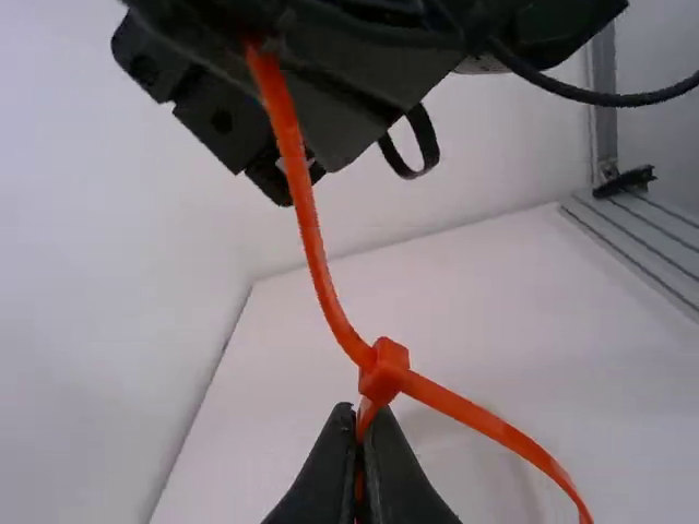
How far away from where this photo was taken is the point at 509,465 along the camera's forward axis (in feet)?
1.345

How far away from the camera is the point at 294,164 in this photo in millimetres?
84

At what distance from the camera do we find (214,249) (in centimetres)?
85.2

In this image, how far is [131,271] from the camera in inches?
23.41

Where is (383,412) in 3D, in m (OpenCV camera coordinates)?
(0.005, 0.029, 0.084)

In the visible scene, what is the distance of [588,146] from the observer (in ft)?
2.745

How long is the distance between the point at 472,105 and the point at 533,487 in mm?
669

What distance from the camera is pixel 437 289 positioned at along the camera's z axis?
73.1 centimetres

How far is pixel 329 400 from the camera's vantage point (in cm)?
56.9

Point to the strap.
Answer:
(312,234)

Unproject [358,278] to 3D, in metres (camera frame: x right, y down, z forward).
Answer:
(0.000, 0.025, 0.854)

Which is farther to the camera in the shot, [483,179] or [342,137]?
[483,179]

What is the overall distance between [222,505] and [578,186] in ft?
2.778

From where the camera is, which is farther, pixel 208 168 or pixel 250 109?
pixel 208 168

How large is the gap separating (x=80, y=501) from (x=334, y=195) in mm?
658

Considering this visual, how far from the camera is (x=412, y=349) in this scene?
2.006 feet

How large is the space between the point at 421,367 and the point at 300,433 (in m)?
0.177

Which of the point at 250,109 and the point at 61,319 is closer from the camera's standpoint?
the point at 250,109
